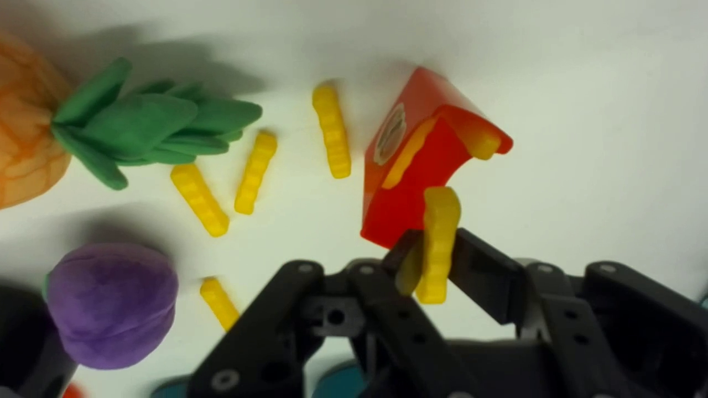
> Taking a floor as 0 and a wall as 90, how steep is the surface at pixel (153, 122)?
Approximately 31°.
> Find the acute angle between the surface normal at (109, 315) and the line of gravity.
Approximately 30°.
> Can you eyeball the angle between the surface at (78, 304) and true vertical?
Approximately 59°.
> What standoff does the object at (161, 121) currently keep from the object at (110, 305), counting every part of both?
Approximately 7.4 cm.
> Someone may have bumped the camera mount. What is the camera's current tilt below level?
Approximately 52°.
